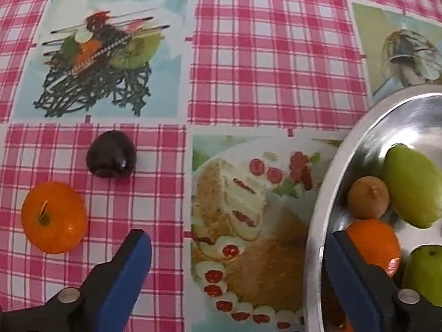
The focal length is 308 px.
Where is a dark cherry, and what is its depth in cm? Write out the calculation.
Location: (111, 154)
Edge pixels: (108, 179), (115, 129)
Size in the image = √((115 - 108)² + (179 - 129)²) = 50 px
True size ≈ 2.5 cm
Depth = focal length · true size / size in the image = 308 · 2.5 / 50 = 15.4 cm
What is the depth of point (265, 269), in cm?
15.5
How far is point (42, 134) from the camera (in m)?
0.16
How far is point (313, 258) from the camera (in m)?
0.13
